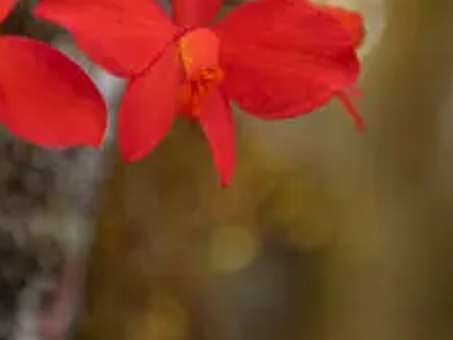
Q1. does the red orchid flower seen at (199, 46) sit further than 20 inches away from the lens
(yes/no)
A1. no

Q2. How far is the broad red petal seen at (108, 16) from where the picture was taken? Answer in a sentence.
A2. I'd estimate 8.4 inches.

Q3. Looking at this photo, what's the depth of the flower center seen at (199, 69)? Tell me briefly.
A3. Around 8.5 inches.

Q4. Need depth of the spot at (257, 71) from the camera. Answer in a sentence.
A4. That's 8.9 inches.

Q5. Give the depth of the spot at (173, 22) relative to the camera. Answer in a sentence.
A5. It's about 8.6 inches away.

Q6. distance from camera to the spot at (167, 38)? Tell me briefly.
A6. Approximately 8.6 inches.

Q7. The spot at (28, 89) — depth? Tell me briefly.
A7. 8.3 inches, roughly.

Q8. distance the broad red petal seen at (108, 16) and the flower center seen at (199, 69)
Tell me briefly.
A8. About 0.6 inches.

